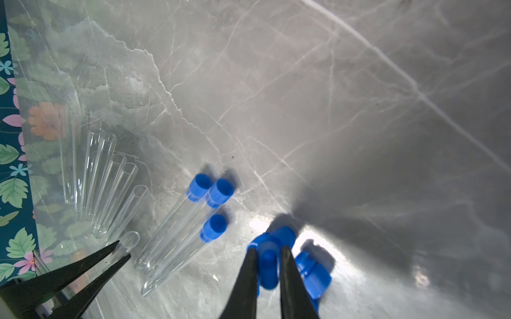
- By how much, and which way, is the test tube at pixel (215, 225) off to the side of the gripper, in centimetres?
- 3.8 centimetres to the left
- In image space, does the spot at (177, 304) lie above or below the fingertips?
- Below
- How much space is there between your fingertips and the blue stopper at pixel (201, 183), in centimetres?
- About 7.4 centimetres
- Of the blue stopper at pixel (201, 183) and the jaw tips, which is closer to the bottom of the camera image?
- The jaw tips
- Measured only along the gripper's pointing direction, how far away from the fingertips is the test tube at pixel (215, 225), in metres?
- About 0.038 metres
